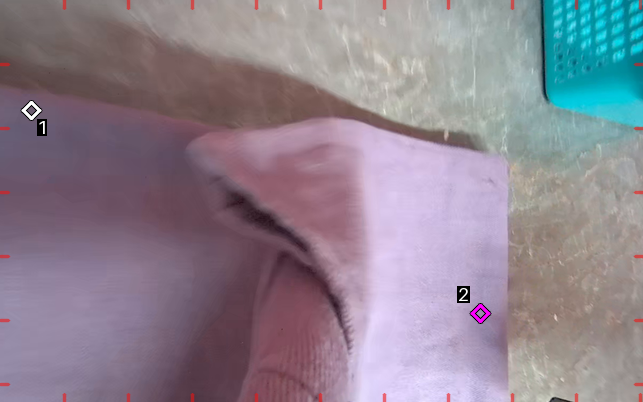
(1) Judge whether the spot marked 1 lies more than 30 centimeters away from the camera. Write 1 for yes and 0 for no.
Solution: 0
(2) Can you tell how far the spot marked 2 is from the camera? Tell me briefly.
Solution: The depth is 29.0 centimeters.
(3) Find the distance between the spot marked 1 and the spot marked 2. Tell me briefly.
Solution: The distance is about 31.3 centimeters.
